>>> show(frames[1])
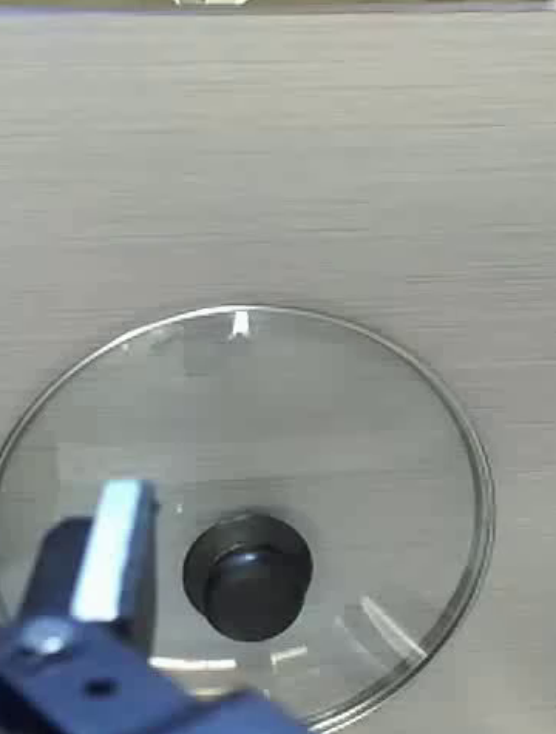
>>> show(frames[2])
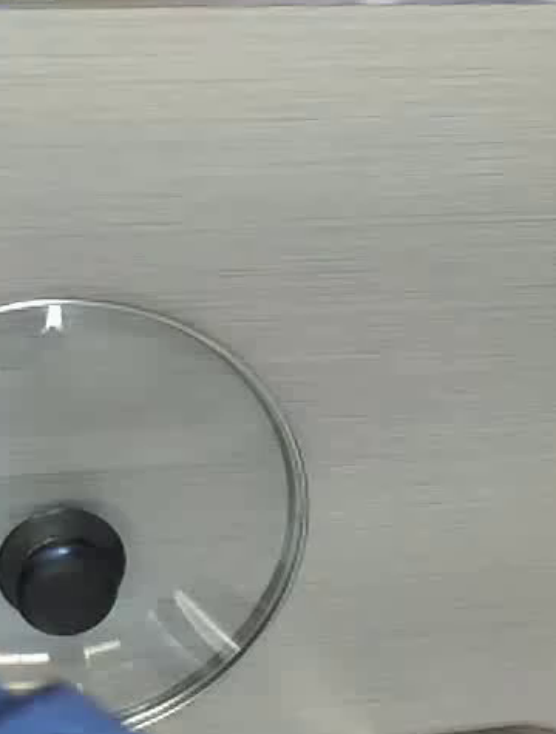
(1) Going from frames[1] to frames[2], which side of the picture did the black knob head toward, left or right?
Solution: left
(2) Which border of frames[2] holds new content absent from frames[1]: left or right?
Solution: right
